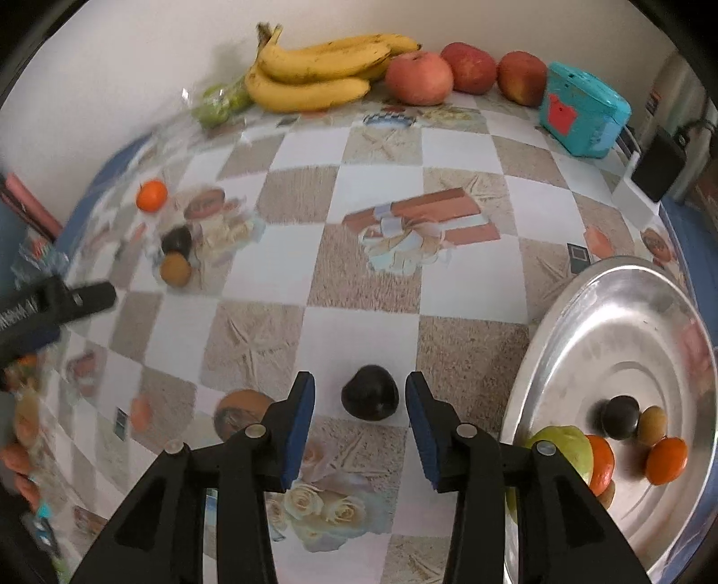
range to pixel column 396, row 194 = 18.3 centimeters.
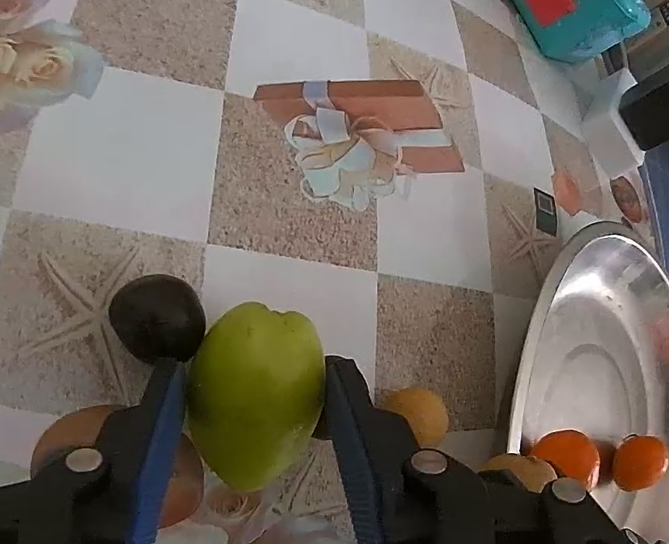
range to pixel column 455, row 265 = 20.5 centimeters.
